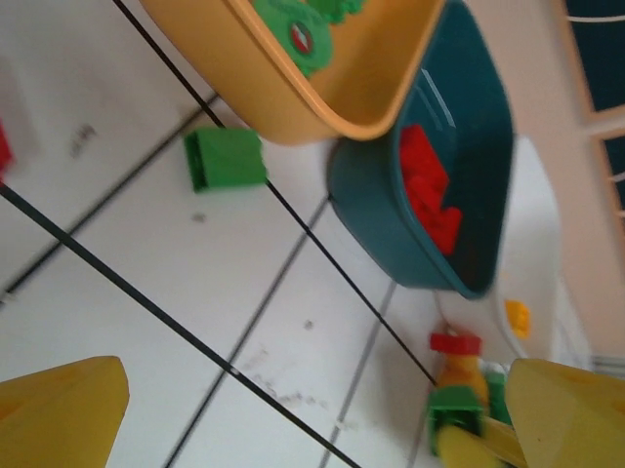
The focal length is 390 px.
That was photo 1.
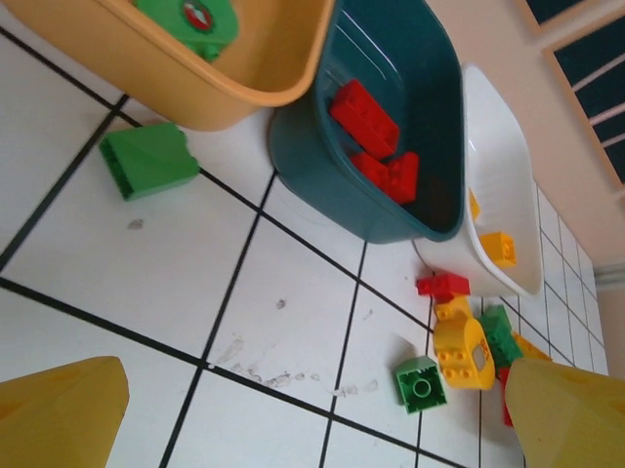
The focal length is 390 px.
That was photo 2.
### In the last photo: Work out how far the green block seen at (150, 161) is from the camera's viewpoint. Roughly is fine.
19 centimetres

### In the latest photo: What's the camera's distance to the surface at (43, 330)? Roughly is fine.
16 centimetres

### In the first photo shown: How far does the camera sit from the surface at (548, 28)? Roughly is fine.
45 centimetres

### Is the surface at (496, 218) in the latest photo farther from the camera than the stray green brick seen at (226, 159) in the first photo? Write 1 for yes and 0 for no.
1

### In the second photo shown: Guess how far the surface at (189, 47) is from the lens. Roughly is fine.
21 centimetres

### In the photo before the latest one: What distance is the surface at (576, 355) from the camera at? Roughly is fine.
74 centimetres

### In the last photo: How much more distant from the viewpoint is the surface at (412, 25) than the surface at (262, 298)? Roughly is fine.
14 centimetres

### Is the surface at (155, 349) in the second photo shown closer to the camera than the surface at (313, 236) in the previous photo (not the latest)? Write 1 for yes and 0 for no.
1

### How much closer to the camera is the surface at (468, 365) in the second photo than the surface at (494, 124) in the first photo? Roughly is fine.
7 centimetres

